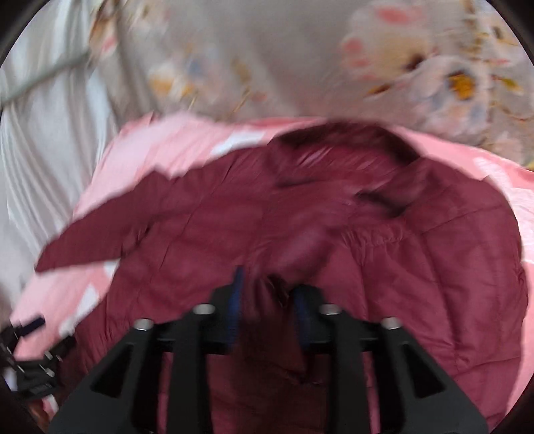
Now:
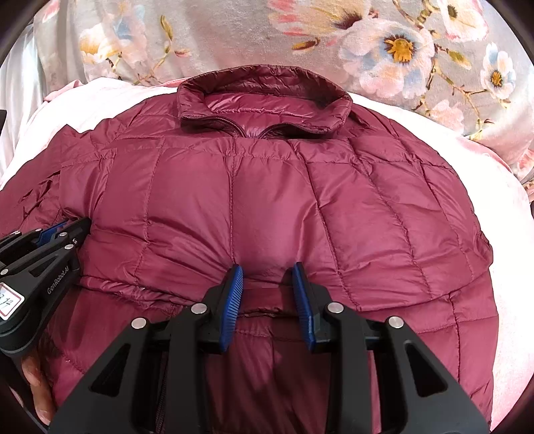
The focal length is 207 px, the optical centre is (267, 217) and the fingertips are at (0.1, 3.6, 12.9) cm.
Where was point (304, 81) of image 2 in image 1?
[384, 136]
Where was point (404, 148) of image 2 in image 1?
[467, 206]
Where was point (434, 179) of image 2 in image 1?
[487, 240]
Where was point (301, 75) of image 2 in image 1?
[381, 131]
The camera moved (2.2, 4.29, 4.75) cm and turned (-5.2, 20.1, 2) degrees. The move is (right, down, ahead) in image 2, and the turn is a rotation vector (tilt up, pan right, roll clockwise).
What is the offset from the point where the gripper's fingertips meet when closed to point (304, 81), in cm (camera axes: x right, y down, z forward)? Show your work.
In image 1: (384, 136)
Lens distortion: too large to triangulate
Estimated depth ≈ 24.3 cm
Right of the camera ≈ 5.4 cm
Down from the camera ≈ -19.2 cm
Offset = (right, down, depth) - fingertips = (5.4, -19.2, 24.3) - (0.1, 3.6, 12.9) = (5.3, -22.8, 11.4) cm
Between the fingers? no
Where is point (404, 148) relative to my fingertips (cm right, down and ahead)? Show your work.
In image 1: (467, 206)
Lens distortion: too large to triangulate
Estimated depth ≈ 17.9 cm
Right of the camera ≈ 15.0 cm
Down from the camera ≈ -7.6 cm
Offset = (right, down, depth) - fingertips = (15.0, -7.6, 17.9) - (0.1, 3.6, 12.9) = (14.9, -11.2, 5.0) cm
Between the fingers? no
